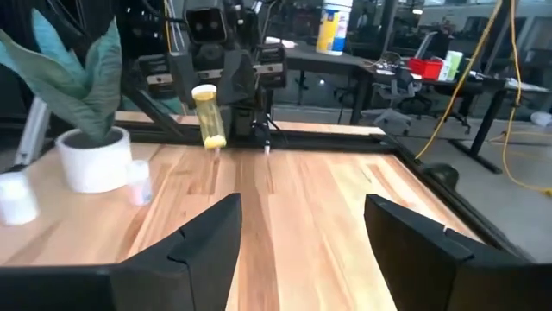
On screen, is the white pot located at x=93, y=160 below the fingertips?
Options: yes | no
no
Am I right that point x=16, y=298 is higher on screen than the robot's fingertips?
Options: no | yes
no
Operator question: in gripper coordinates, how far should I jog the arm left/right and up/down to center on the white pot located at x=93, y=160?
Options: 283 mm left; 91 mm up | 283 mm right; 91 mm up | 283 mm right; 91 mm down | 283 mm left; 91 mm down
283 mm left; 91 mm down
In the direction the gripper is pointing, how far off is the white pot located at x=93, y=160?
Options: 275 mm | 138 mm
275 mm
